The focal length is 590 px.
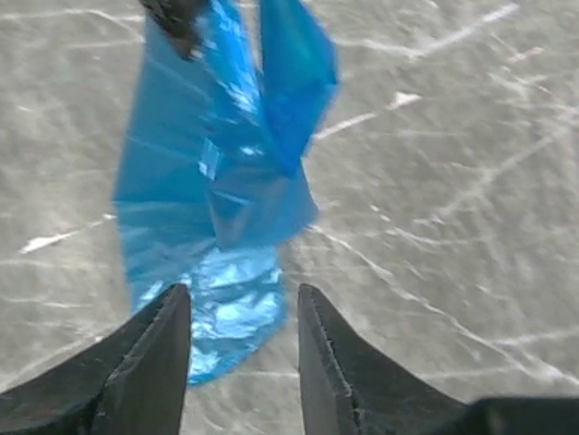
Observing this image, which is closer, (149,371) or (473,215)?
(149,371)

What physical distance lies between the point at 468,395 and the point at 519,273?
9.9cm

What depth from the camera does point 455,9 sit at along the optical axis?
0.48 metres

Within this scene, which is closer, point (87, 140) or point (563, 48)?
point (87, 140)

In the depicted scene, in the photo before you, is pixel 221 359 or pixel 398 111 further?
pixel 398 111

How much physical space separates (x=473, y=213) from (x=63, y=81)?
1.098 ft

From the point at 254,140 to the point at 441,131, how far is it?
0.36m

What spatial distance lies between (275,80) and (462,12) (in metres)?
0.41

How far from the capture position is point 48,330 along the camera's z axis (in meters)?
0.43

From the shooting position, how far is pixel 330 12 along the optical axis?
478 mm

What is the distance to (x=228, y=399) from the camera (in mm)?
425

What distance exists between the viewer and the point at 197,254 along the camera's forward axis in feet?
1.43

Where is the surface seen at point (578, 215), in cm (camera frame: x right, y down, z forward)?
(22.2, -0.2, 46.3)

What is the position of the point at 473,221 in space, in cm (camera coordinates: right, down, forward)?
(14.0, 0.3, 45.7)

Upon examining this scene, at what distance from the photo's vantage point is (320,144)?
0.46 meters

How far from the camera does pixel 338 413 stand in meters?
0.08

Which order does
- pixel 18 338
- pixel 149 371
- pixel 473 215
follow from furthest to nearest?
pixel 473 215
pixel 18 338
pixel 149 371

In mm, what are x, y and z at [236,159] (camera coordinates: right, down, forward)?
(-13, -14, 147)

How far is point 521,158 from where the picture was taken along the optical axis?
46.8 centimetres

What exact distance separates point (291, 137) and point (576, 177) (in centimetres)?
40.0

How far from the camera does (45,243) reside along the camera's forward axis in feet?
1.43

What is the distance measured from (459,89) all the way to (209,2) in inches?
14.92

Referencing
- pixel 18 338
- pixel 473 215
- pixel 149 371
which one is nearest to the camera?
pixel 149 371
